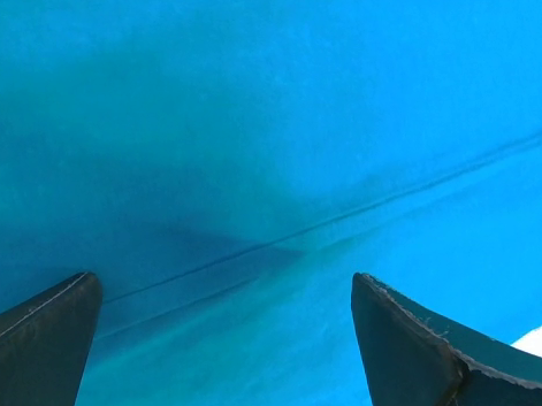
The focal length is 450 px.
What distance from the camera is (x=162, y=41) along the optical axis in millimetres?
136

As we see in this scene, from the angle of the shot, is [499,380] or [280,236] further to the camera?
[280,236]

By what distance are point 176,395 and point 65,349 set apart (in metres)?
0.073

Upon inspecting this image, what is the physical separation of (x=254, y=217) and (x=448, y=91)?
95mm

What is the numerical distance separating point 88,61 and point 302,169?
0.082m

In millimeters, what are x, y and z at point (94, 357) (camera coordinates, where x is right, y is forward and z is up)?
(-63, 156, -55)

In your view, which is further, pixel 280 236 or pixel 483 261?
pixel 483 261

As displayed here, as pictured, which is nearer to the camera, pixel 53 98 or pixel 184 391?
pixel 53 98

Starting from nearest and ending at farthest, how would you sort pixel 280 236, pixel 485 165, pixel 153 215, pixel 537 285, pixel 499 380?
pixel 499 380, pixel 153 215, pixel 280 236, pixel 485 165, pixel 537 285

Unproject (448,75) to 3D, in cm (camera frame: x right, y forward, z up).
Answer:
(7.1, 18.4, 5.1)

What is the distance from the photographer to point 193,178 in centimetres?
15.3

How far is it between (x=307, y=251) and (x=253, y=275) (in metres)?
0.024

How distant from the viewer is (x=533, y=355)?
8.4 centimetres

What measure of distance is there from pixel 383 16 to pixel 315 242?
8.8 cm

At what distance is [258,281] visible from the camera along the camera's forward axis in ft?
0.573

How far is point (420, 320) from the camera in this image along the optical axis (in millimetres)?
102

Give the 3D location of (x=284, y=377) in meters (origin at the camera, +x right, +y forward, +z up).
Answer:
(0.006, 0.195, -0.076)

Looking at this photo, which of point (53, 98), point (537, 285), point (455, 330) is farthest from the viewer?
point (537, 285)

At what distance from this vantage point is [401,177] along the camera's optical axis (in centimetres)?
18.8

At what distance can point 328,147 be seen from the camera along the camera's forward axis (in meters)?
0.172

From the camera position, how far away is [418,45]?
0.175 metres

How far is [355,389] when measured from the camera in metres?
0.213

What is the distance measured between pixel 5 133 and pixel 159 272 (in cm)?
6.6
